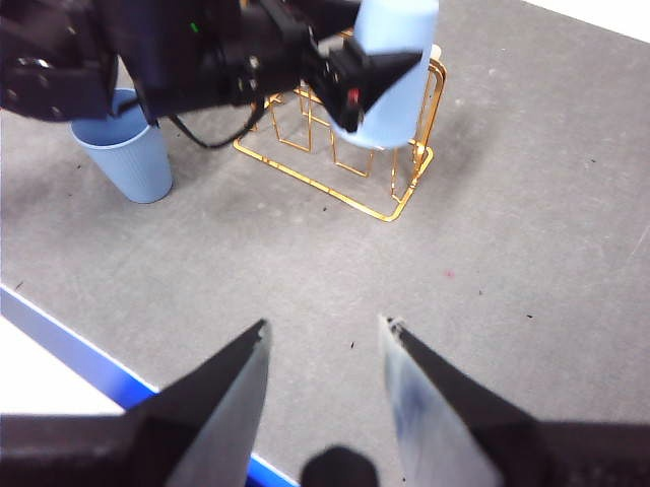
Q: If you want to line up with the rack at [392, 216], is it a left or a right move? Tell me briefly.
A: Going by the photo, right.
Q: how much do we shift the wrist sideways to center the fingers on the standing cup
Tell me briefly.
A: Approximately 19.4 cm left.
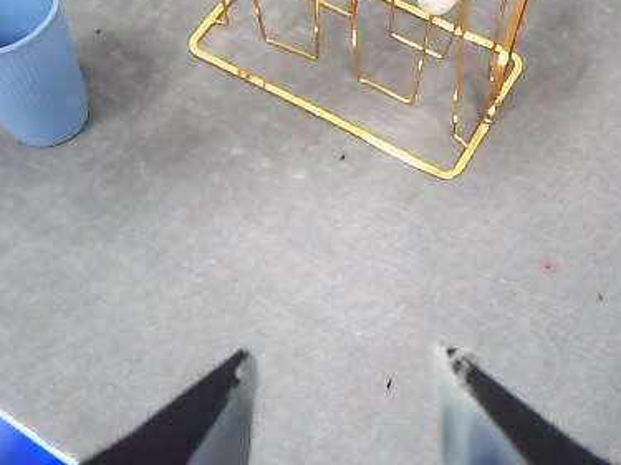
Q: If you want to line up with the rack at [486, 111], is it a left or a right move? Tell me briefly.
A: Going by the photo, right.
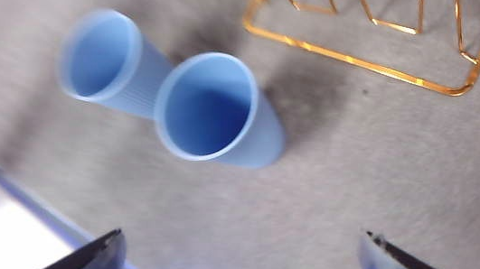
Q: If you want to line up with the rack at [378, 10], is it a left or a right move? Tell me briefly.
A: Going by the photo, right.
